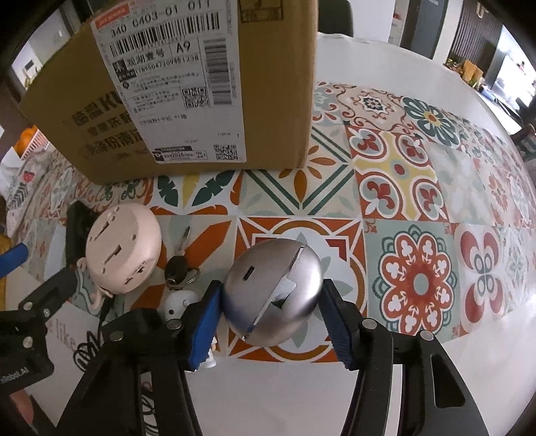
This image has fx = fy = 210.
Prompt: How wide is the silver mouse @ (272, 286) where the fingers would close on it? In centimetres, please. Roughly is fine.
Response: 5 centimetres

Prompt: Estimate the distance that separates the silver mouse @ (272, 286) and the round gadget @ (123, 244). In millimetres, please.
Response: Looks like 102 millimetres.

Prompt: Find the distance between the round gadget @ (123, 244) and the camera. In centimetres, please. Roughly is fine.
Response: Its depth is about 11 centimetres.

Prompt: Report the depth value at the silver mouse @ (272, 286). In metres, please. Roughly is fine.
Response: 0.10 metres, roughly.

